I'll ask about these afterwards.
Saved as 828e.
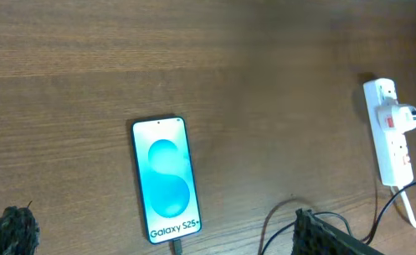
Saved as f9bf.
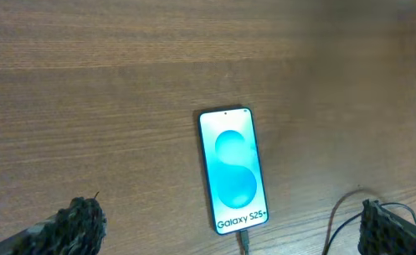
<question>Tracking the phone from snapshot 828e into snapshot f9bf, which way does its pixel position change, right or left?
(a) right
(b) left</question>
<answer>(a)</answer>
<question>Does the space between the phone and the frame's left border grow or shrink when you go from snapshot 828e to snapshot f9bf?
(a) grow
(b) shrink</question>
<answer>(a)</answer>
